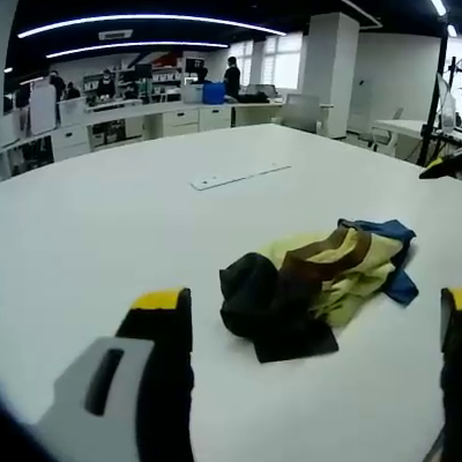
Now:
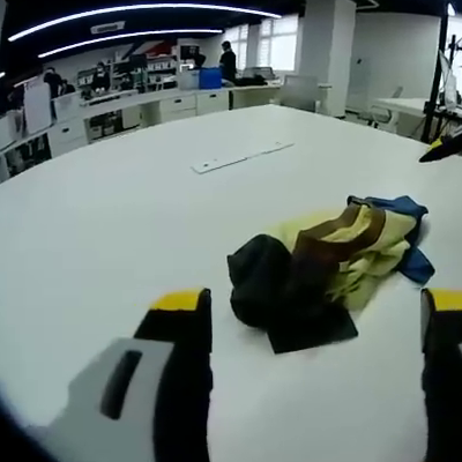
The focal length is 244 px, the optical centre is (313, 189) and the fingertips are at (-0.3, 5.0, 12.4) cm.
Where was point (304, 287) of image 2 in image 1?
[289, 303]
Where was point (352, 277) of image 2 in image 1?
[335, 296]
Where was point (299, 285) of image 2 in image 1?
[284, 301]
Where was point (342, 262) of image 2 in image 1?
[325, 281]
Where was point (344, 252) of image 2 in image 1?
[329, 272]
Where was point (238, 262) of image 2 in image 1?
[229, 277]
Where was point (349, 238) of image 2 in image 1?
[333, 259]
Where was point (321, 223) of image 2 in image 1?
[308, 244]
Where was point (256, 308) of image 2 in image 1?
[245, 321]
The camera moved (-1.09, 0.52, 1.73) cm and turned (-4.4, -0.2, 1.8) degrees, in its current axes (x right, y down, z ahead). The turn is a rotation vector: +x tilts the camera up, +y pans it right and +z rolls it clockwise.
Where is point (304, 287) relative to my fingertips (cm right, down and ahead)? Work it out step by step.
In image 1: (289, 303)
Lens distortion: too large to triangulate
Estimated depth ≈ 20.0 cm
Right of the camera ≈ -0.8 cm
Down from the camera ≈ 8.4 cm
Offset = (right, down, depth) − fingertips = (-0.8, 8.4, 20.0) − (-0.3, 5.0, 12.4) = (-0.5, 3.4, 7.6) cm
Between the fingers? no
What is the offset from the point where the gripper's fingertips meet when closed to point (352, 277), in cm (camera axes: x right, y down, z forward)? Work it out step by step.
In image 1: (335, 296)
Lens distortion: small
Without the rotation = (335, 296) rotated by (4.4, 0.2, -1.8) degrees = (338, 274)
Shift in x = 338 − 352 = -14 px
Pixels from centre = 338 − 313 = 25 px
Depth = (focal length × move right − pixels from centre × move ahead) / shift = (244 × (-1.09) − 25 × 1.73) / (-14) = (-265.96 − 43.25) / (-14) = -309.21 / (-14) = 22.1 cm
Right of the camera ≈ 3.8 cm
Down from the camera ≈ 8.4 cm
Offset = (right, down, depth) − fingertips = (3.8, 8.4, 22.1) − (-0.3, 5.0, 12.4) = (4.1, 3.4, 9.7) cm
Between the fingers? no
